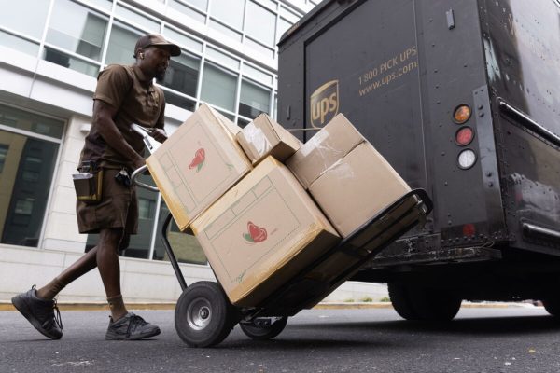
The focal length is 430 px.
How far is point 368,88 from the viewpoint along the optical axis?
3406 millimetres

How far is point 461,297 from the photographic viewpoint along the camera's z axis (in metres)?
4.73

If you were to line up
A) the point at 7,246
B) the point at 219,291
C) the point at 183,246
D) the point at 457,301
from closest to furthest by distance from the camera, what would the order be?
the point at 219,291
the point at 457,301
the point at 7,246
the point at 183,246

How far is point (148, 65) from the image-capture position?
2697 millimetres

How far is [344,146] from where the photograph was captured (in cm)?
210

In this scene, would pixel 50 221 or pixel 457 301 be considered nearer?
pixel 457 301

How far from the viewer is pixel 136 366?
1.73 m

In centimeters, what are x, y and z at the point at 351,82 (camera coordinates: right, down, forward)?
(60, -87, 357)

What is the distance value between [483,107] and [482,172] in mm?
407

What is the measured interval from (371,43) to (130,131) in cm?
201

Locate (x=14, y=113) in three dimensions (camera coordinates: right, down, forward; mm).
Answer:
(-5117, -1412, 8250)

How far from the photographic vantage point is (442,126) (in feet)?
9.25

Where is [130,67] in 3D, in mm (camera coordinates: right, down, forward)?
(-929, -738, 2656)

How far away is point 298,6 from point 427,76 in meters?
12.8

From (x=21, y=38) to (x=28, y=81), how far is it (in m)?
0.92

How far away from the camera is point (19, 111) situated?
831 cm

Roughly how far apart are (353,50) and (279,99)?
38.6 inches

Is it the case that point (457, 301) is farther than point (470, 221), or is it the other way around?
point (457, 301)

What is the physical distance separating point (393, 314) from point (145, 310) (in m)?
4.08

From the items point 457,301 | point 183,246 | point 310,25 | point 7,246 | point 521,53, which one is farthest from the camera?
point 183,246

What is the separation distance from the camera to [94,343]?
2324 millimetres

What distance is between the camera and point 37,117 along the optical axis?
8.52 meters

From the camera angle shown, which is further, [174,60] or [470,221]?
[174,60]
